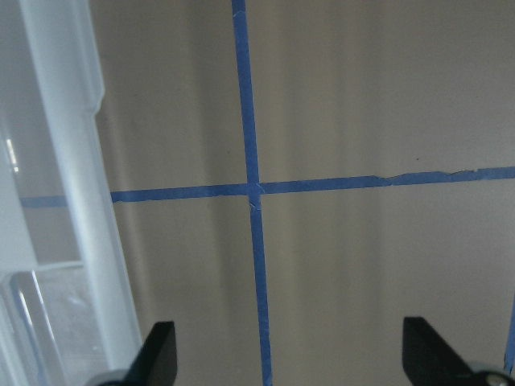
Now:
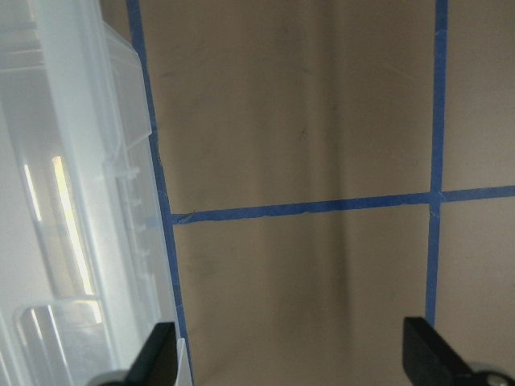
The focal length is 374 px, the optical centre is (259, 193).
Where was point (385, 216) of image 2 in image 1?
[203, 207]
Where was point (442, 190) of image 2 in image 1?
[260, 181]
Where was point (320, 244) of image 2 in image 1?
[140, 234]
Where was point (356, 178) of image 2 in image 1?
[167, 167]
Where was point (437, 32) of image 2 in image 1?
[235, 14]
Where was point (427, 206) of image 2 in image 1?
[246, 198]
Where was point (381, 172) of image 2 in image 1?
[193, 162]
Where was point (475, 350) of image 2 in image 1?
[315, 345]
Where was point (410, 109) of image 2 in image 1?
[216, 96]
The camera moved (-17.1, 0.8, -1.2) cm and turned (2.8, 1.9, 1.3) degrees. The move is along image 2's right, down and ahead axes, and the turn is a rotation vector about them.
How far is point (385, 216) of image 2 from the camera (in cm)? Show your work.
In image 1: (203, 207)
Lens distortion: small
Corrected for the turn = (203, 207) rotated by (-2.8, -1.9, -1.3) degrees = (191, 227)
Parallax in x = 191 - 385 = -194 px
Pixels from centre = 191 - 259 = -68 px
Depth = (focal length × move right - pixels from centre × move ahead) / parallax = (374 × (-17.1) - (-68) × (-1.2)) / (-194) = (-6395.4 - 81.6) / (-194) = -6477 / (-194) = 33.4 cm
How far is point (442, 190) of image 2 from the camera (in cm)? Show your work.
In image 1: (260, 181)
Lens distortion: small
Corrected for the turn = (260, 181) rotated by (-2.8, -1.9, -1.3) degrees = (248, 199)
Parallax in x = 248 - 442 = -194 px
Pixels from centre = 248 - 259 = -11 px
Depth = (focal length × move right - pixels from centre × move ahead) / parallax = (374 × (-17.1) - (-11) × (-1.2)) / (-194) = (-6395.4 - 13.2) / (-194) = -6408.6 / (-194) = 33.0 cm
